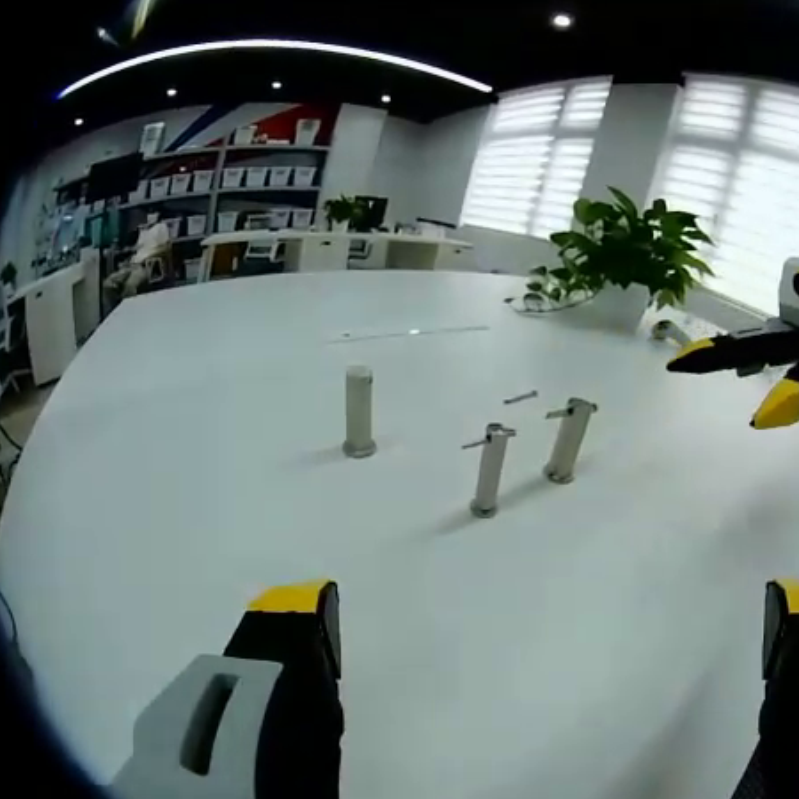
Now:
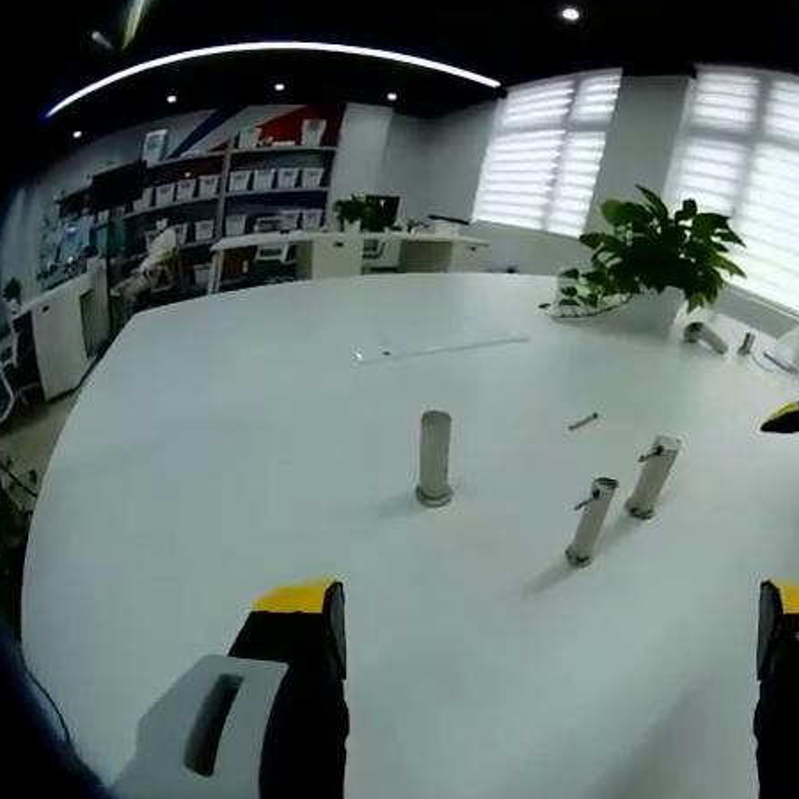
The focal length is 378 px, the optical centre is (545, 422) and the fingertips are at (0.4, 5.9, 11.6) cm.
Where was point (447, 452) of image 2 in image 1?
[370, 410]
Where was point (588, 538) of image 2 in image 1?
[490, 489]
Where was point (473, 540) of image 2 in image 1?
[385, 487]
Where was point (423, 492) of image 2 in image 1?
[349, 446]
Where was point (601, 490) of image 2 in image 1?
[493, 435]
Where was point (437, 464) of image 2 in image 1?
[361, 420]
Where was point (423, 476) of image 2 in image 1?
[349, 432]
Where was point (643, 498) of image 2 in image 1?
[560, 462]
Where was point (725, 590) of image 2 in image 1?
[641, 549]
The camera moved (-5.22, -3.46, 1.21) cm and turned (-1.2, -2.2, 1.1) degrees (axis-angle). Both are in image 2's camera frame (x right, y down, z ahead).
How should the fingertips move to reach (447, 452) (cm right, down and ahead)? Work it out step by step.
Same point in image 1: (370, 410)
Lens distortion: too large to triangulate
Estimated depth ~ 24.0 cm
Right of the camera ~ -6.4 cm
Down from the camera ~ 2.0 cm
Offset = (right, down, depth) - fingertips = (-6.4, 2.0, 24.0) - (0.4, 5.9, 11.6) = (-6.8, -3.9, 12.4) cm
Between the fingers? no
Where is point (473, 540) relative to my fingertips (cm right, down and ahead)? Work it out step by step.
Same point in image 1: (385, 487)
Lens distortion: too large to triangulate
Estimated depth ~ 23.2 cm
Right of the camera ~ -4.7 cm
Down from the camera ~ 7.6 cm
Offset = (right, down, depth) - fingertips = (-4.7, 7.6, 23.2) - (0.4, 5.9, 11.6) = (-5.1, 1.7, 11.6) cm
Between the fingers? no
